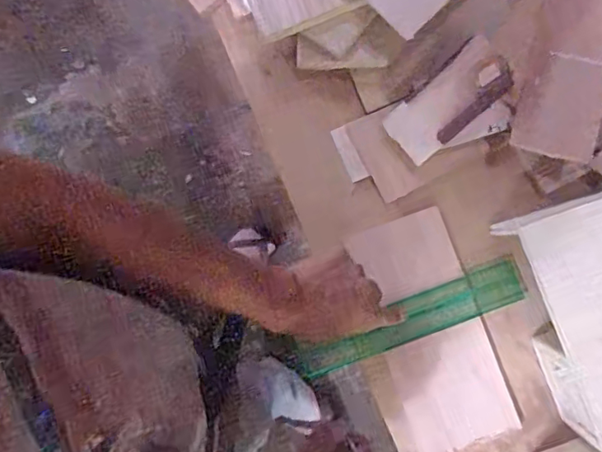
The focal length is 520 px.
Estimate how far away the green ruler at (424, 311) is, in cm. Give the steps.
Endpoints: (297, 361), (519, 276)
Real span ~ 26.2 cm
Span in pixels = sqrt((519 - 297)**2 + (361 - 276)**2) = 238 px
Distance = focal length * real span / span in pixels = 520 * 26.2 / 238 = 57.2 cm
